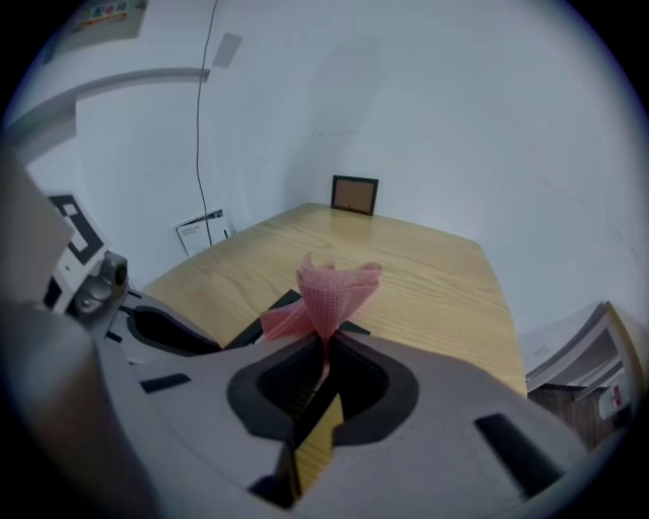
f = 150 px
Input: So which is further, pixel x=322, y=289 or pixel x=255, y=316? Return JSON.
Output: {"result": "pixel x=255, y=316"}
Input: How far off is pixel x=395, y=285 from whoever took this picture, in metres? A rough figure will do. Return JSON.
Output: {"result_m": 0.22}
Input: From the camera, how far is pixel x=439, y=165, in metres? A rough figure will do. Return JSON.
Output: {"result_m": 0.30}
Input: Tell me the distance between pixel x=395, y=285 and pixel x=314, y=311. Give it in metres. A rough figure will do. Return JSON.
Output: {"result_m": 0.17}
Input: depth of pixel x=263, y=243
Give it in metres. A rough figure will do. Return JSON.
Output: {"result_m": 0.32}
Input: depth of pixel x=314, y=311
Give it in metres. A rough figure will do. Return JSON.
Output: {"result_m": 0.10}
Input: Straight-line distance, pixel x=439, y=165 to pixel x=255, y=316, in metres? A rough figure will do. Return JSON.
Output: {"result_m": 0.49}
